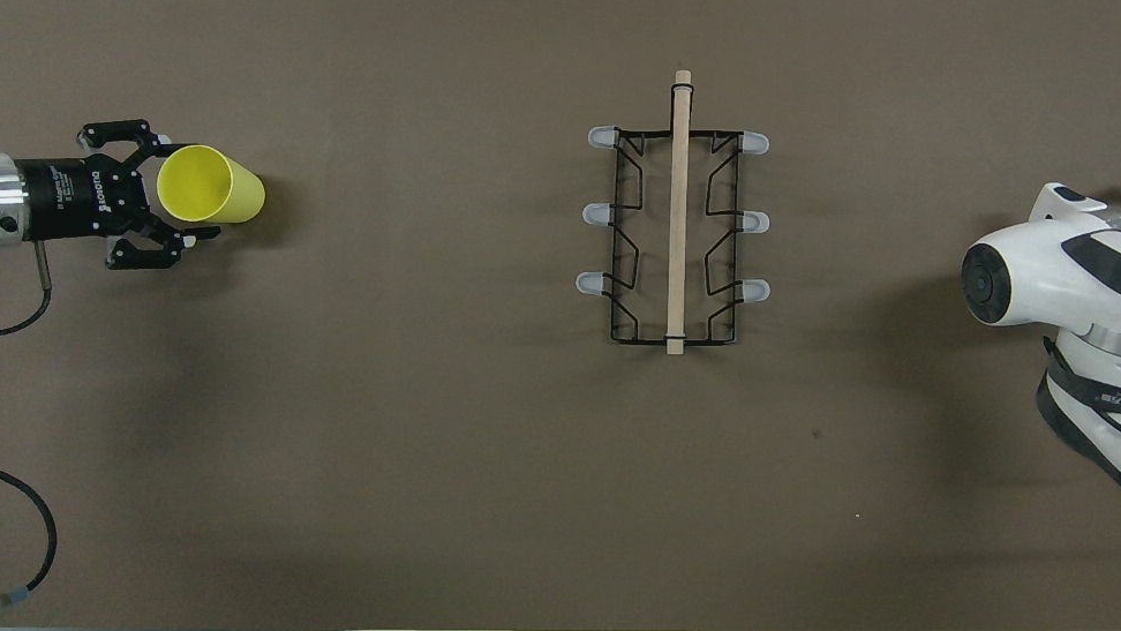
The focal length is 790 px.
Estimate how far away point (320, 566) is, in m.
0.811
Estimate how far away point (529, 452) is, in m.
0.835
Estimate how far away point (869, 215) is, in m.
0.854
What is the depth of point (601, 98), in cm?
87.8
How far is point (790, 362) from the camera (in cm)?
84.3
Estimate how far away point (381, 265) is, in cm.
85.1
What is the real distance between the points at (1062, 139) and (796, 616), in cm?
58.7
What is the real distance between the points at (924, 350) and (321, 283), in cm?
64.9
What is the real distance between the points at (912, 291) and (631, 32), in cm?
42.0
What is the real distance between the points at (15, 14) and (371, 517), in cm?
69.2
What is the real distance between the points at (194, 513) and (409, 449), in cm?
22.8
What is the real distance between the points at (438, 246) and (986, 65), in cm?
63.6
